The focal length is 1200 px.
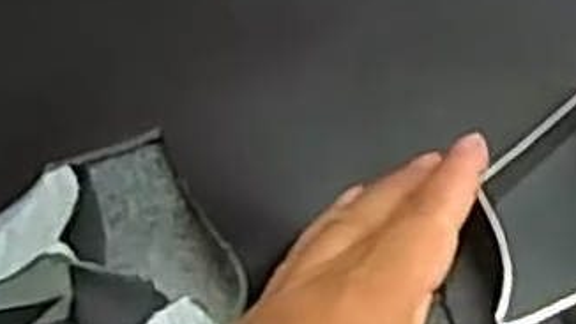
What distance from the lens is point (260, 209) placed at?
1.386ft

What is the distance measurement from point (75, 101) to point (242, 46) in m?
0.07

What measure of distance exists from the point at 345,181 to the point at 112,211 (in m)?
0.08

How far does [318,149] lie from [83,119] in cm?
8.7

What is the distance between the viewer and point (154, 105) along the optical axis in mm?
446

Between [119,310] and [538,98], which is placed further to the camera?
[538,98]

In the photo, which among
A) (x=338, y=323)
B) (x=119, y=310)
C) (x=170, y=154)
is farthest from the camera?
(x=170, y=154)

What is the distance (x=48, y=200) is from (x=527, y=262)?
0.17 m

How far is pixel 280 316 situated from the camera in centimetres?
36.0

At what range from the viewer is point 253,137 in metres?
0.44

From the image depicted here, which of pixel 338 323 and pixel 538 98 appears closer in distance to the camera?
pixel 338 323

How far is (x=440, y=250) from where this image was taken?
366 mm

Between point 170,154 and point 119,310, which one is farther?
point 170,154

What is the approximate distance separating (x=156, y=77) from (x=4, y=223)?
0.252 feet

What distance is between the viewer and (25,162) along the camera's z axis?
435 millimetres

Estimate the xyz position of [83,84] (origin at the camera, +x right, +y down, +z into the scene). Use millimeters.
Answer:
(-76, -29, 452)

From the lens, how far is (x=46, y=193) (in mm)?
428

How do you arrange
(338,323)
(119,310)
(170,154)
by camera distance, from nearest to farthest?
(338,323), (119,310), (170,154)

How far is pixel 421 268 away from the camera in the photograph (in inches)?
14.21

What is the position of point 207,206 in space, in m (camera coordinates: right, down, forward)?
(-0.028, 0.015, 0.424)

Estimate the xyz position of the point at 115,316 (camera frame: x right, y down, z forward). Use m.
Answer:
(-0.056, 0.050, 0.398)

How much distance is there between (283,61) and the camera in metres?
0.46
